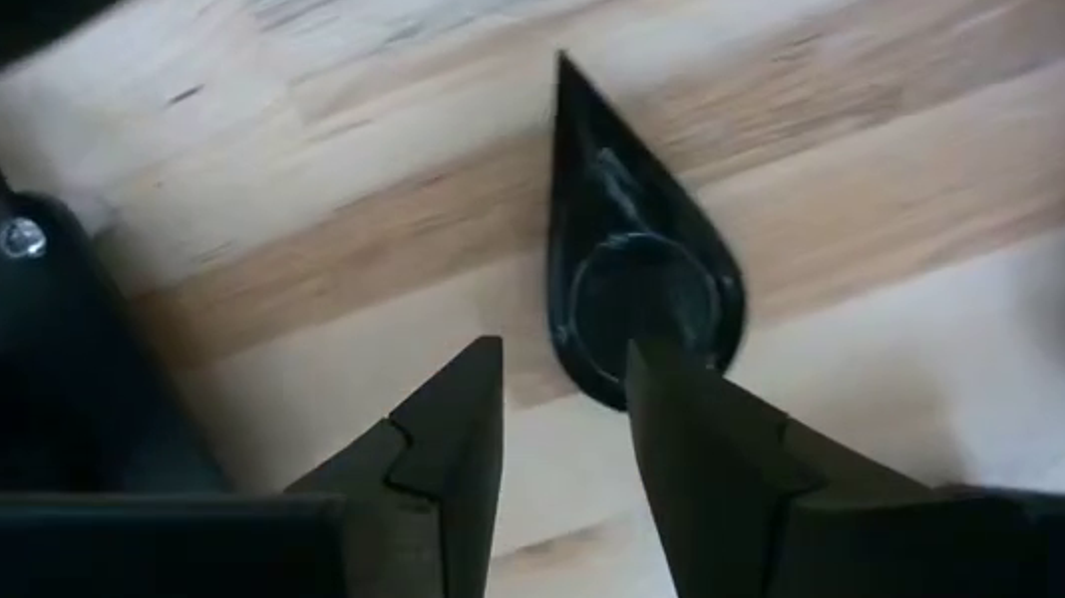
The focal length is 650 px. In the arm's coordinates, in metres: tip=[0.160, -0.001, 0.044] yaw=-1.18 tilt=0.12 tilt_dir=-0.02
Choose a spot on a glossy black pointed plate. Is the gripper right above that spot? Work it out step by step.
Glossy black pointed plate: at (641, 268)
Going straight down, the gripper lands at: (543, 288)
Error right in the picture ≈ 0.023 m
Error up in the picture ≈ 0.007 m
Picture right, in the arm's axes = (cos(yaw), sin(yaw)) = (cos(-1.18), sin(-1.18)) = (0.381, -0.925)
Picture up, in the arm's axes = (-sin(yaw), cos(yaw)) = (0.925, 0.381)
Move = error right × picture right + error up × picture up = 0.023 × (0.381, -0.925) + 0.007 × (0.925, 0.381) = (0.015, -0.019) m
Goal = tip + move = (0.160, -0.001) + (0.015, -0.019) = (0.175, -0.020) m
Length of the move = √(0.015² + (-0.019)²) = 0.024 m
Lined up (within 0.02 m)? 0.024 ≥ 0.02, so no
